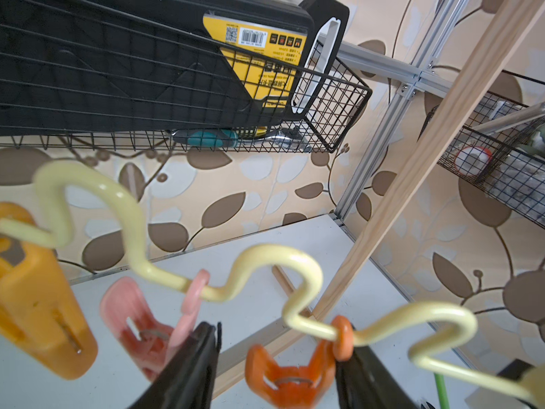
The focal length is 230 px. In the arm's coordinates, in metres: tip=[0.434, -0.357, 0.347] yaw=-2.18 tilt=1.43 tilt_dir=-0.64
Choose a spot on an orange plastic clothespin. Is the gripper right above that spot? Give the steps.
Orange plastic clothespin: at (289, 375)
Going straight down, the gripper lands at: (276, 333)
Offset right in the picture ≈ 0.011 m
Offset up in the picture ≈ -0.008 m
Picture right, in the arm's axes = (cos(yaw), sin(yaw)) = (cos(-2.18), sin(-2.18)) = (-0.572, -0.820)
Picture up, in the arm's axes = (-sin(yaw), cos(yaw)) = (0.820, -0.572)
Move = offset right × picture right + offset up × picture up = 0.011 × (-0.572, -0.820) + (-0.008) × (0.820, -0.572) = (-0.013, -0.004) m
Goal = tip + move = (0.434, -0.357) + (-0.013, -0.004) = (0.421, -0.361) m
Length of the move = √((-0.013)² + (-0.004)²) = 0.014 m
Lined up (within 0.02 m)? 0.014 < 0.02, so yes
